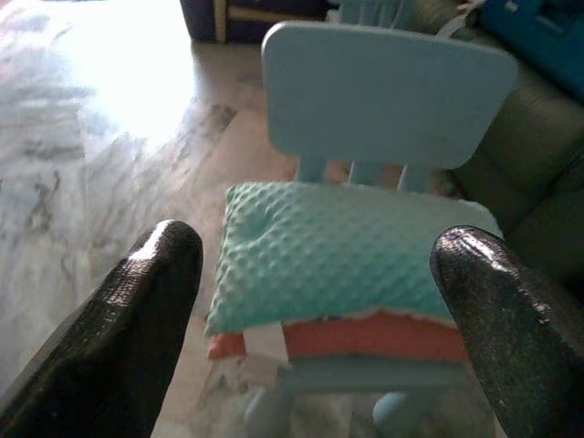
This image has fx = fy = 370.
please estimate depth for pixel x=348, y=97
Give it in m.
0.539 m.

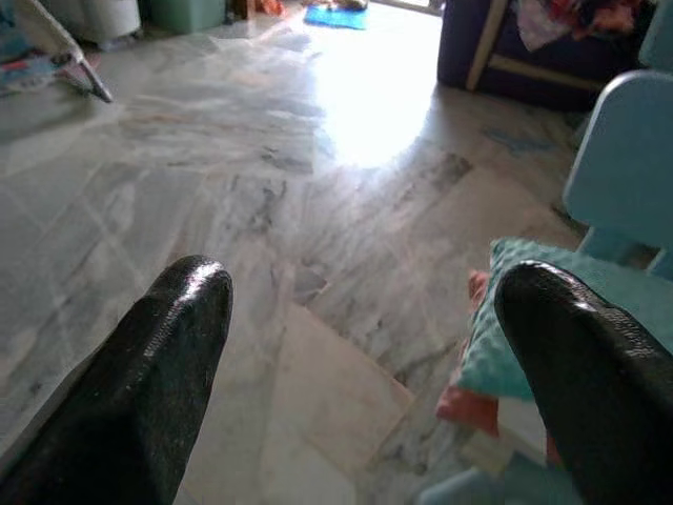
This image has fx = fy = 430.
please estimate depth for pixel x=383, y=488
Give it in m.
0.754 m.

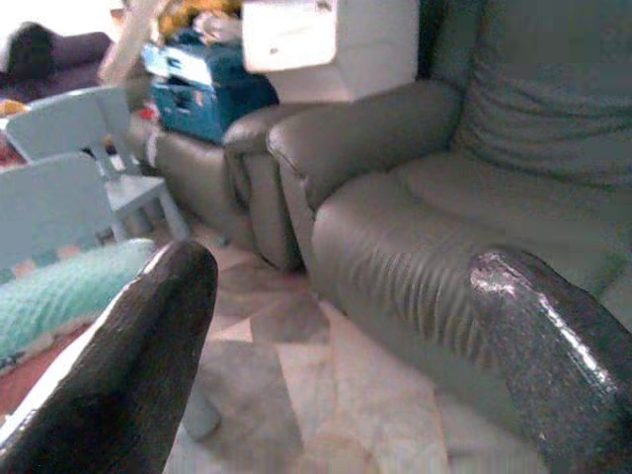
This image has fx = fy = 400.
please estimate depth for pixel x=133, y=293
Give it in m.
0.070 m.

